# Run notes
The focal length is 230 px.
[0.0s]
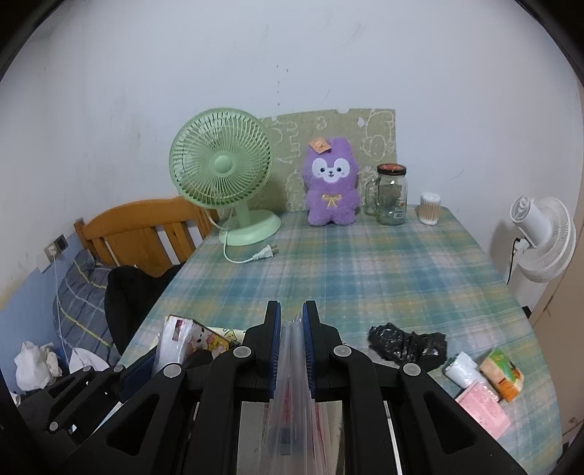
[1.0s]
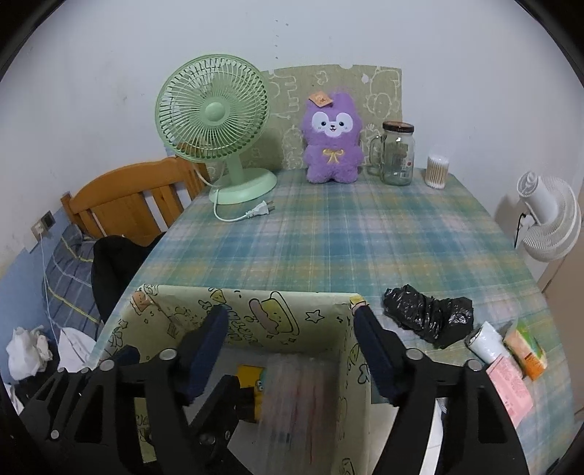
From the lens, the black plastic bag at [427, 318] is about 19.1cm away.
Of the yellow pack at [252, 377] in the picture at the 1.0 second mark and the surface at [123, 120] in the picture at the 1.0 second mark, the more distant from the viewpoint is the surface at [123, 120] in the picture at the 1.0 second mark.
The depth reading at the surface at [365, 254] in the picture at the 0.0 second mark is 43.7cm.
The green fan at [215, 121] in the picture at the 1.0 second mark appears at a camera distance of 32.3cm.
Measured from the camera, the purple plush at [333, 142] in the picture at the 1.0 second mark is 43.6cm away.
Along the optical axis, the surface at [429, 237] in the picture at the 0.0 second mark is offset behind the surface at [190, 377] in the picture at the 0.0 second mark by 37.8cm.
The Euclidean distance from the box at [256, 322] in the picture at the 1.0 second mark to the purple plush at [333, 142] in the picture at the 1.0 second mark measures 40.8cm.
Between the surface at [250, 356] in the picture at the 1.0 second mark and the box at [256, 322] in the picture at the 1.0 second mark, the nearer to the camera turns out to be the box at [256, 322] in the picture at the 1.0 second mark.
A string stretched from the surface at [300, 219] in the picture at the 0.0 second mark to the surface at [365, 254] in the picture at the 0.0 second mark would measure 22.8cm.
